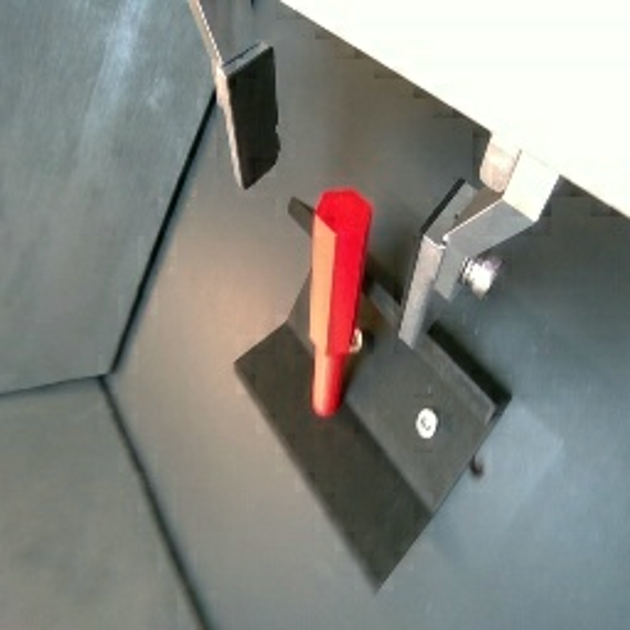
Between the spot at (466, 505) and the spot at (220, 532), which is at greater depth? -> That would be the spot at (220, 532).
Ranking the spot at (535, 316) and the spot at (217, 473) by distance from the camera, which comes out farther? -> I think the spot at (217, 473).
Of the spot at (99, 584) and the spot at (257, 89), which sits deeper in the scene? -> Probably the spot at (99, 584).
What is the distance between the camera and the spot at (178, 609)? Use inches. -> The spot at (178, 609) sits about 11.1 in away.
